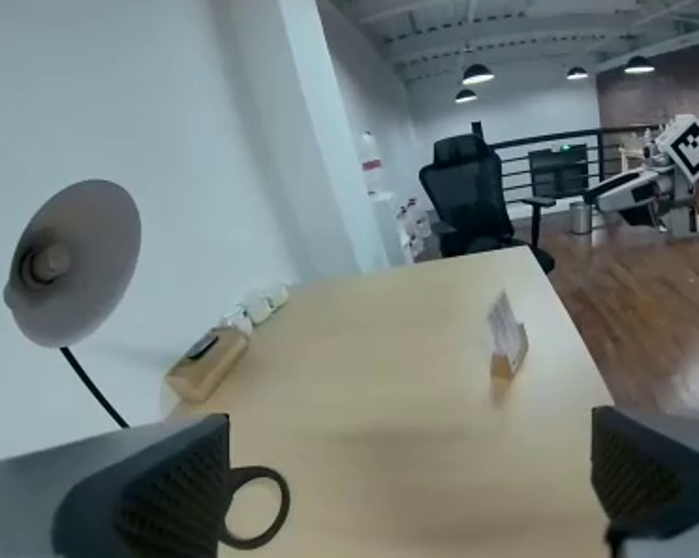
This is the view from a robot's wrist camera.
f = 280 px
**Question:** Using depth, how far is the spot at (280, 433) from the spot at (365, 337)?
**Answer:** About 11.7 in

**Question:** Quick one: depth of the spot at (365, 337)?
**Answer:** About 27.8 in

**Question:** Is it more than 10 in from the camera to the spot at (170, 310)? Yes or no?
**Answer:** Yes

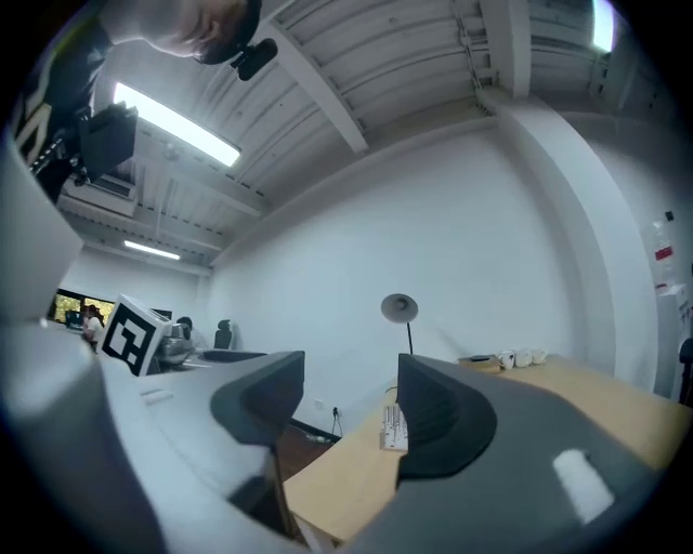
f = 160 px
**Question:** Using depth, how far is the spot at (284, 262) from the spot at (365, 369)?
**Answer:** About 55.1 in

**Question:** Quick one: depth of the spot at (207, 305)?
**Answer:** About 128.0 in

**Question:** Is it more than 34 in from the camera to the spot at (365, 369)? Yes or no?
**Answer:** Yes

